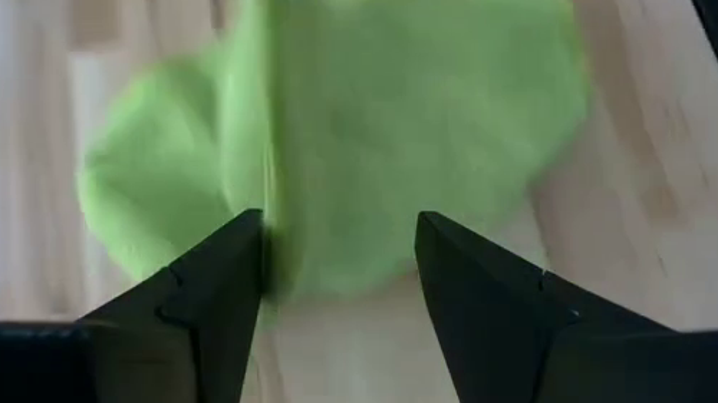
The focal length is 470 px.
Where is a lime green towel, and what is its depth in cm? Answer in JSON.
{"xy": [381, 103], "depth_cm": 21.3}
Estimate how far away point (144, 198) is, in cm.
21.8
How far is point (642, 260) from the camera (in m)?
0.187
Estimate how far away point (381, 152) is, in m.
0.208
